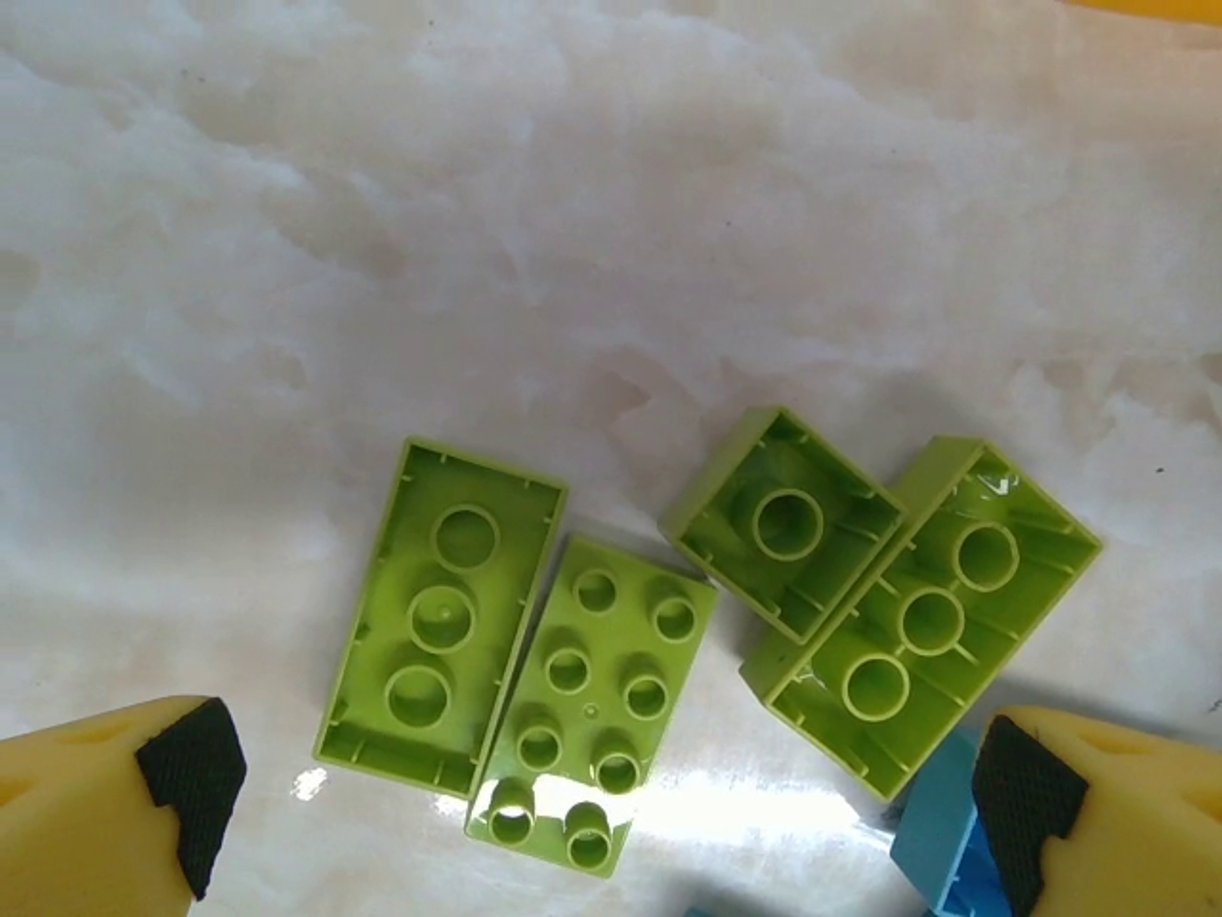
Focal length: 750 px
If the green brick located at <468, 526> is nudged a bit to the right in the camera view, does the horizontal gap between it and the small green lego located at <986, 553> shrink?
yes
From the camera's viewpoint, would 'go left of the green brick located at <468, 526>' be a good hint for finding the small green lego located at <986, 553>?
no
